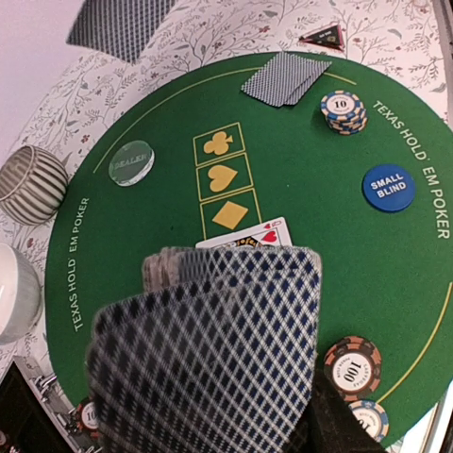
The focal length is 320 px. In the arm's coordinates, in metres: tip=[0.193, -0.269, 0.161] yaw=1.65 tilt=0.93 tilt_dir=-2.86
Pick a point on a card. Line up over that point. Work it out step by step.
Card: at (269, 233)
Spot straight below the gripper: (243, 384)
Error right in the image ~ -0.016 m, ignoring height (the point only appears right of the landing spot because of the viewpoint)
Error up in the image ~ 0.120 m
Image right, in the arm's axes = (cos(yaw), sin(yaw)) = (cos(1.65), sin(1.65)) = (-0.079, 0.997)
Image up, in the arm's axes = (-sin(yaw), cos(yaw)) = (-0.997, -0.079)
Move = error right * image right + error up * image up = -0.016 * (-0.079, 0.997) + 0.120 * (-0.997, -0.079) = (-0.118, -0.025) m
Goal = tip + move = (0.193, -0.269) + (-0.118, -0.025) = (0.075, -0.294) m
Distance to move = sqrt((-0.118)**2 + (-0.025)**2) = 0.121 m
Lined up before the move (within 0.02 m)? 0.121 >= 0.02, so no
